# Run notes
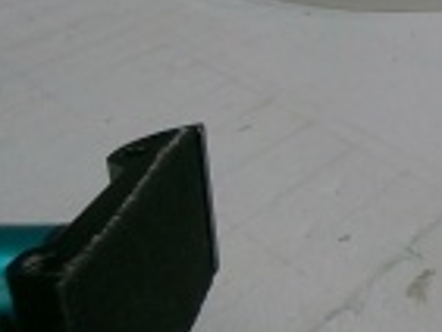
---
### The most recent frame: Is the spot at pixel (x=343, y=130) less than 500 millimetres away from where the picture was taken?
Yes

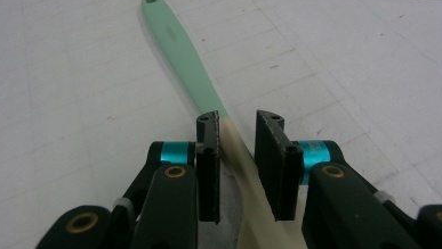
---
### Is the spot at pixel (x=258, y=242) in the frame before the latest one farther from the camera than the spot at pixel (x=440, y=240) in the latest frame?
Yes

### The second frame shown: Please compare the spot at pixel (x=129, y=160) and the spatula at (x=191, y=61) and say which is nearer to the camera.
The spot at pixel (x=129, y=160)

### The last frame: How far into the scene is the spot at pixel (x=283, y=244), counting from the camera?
81 millimetres

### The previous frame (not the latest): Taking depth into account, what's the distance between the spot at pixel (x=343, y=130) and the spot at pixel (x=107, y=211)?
147 millimetres

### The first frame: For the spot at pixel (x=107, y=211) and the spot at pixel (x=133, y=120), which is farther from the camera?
The spot at pixel (x=133, y=120)

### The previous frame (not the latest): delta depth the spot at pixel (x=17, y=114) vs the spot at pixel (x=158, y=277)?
156 millimetres

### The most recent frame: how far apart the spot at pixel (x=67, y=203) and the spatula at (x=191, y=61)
88 millimetres

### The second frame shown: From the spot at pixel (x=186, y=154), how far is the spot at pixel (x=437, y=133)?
113 millimetres

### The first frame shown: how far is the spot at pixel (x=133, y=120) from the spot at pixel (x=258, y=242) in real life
72 millimetres

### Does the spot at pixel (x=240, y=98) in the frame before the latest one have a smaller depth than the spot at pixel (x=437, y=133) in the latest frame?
No

